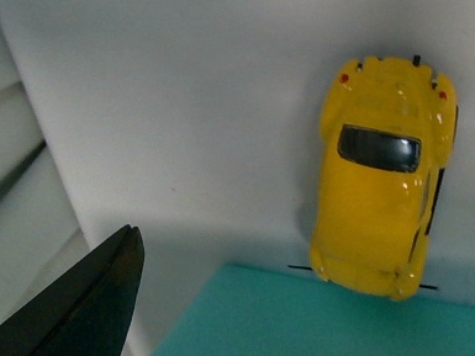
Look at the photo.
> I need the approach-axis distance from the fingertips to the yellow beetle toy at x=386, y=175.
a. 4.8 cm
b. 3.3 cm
a. 4.8 cm
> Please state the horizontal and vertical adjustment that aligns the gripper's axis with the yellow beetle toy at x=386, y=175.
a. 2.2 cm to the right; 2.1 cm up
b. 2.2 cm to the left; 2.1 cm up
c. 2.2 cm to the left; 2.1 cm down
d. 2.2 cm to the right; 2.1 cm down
d. 2.2 cm to the right; 2.1 cm down
